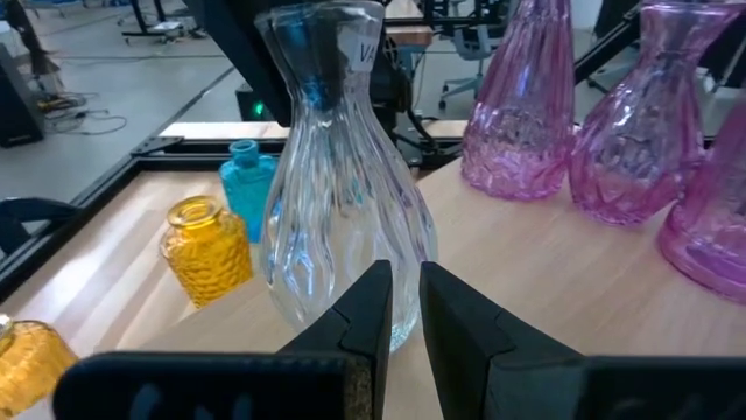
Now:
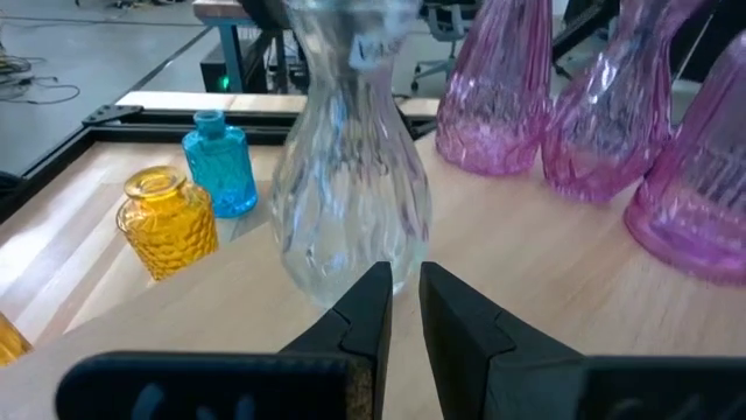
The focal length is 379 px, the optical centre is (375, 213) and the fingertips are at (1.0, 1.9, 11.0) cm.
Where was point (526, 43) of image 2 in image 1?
[548, 70]
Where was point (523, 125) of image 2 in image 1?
[549, 150]
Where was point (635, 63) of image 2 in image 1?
[661, 88]
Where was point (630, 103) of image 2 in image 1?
[657, 126]
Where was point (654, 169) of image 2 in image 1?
[687, 191]
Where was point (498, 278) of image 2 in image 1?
[526, 304]
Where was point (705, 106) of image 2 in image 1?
[739, 128]
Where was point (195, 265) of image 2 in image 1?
[233, 293]
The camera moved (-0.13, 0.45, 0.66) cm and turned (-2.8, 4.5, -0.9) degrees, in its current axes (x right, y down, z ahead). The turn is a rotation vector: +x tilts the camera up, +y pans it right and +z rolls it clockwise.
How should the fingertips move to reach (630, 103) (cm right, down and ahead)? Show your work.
Match in image 1: (657, 126)
Lens distortion: small
Corrected for the turn = (657, 126) rotated by (2.8, -4.5, 0.9) degrees = (618, 115)
Parallax in x = 618 - 630 = -12 px
Pixels from centre = 618 - 375 = 243 px
Depth = (focal length * move right - pixels from centre * move ahead) / parallax = (379 * (-0.13) - 243 * 0.66) / (-12) = (-49.27 - 160.38) / (-12) = -209.65 / (-12) = 17.5 cm
Right of the camera = (x - centre x) * depth / focal length = (630 - 375) * 17.5 / 379 = 11.8 cm
Down from the camera = (y - centre y) * depth / focal length = (103 - 213) * 17.5 / 379 = -5.1 cm
From the fingertips = (right, down, depth) - fingertips = (11.8, -5.1, 17.5) - (1.0, 1.9, 11.0) = (10.8, -7.0, 6.5) cm
Between the fingers? no
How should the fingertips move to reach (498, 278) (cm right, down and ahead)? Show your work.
Match in image 1: (526, 304)
Lens distortion: small
Corrected for the turn = (526, 304) rotated by (2.8, -4.5, 0.9) degrees = (490, 284)
Parallax in x = 490 - 498 = -8 px, too small to triangulate
Depth by eye ≈ 17.2 cm
Right of the camera = (x - centre x) * depth / focal length = (498 - 375) * 17.2 / 379 = 5.6 cm
Down from the camera = (y - centre y) * depth / focal length = (278 - 213) * 17.2 / 379 = 2.9 cm
From the fingertips = (right, down, depth) - fingertips = (5.6, 2.9, 17.2) - (1.0, 1.9, 11.0) = (4.6, 1.0, 6.2) cm
Between the fingers? no
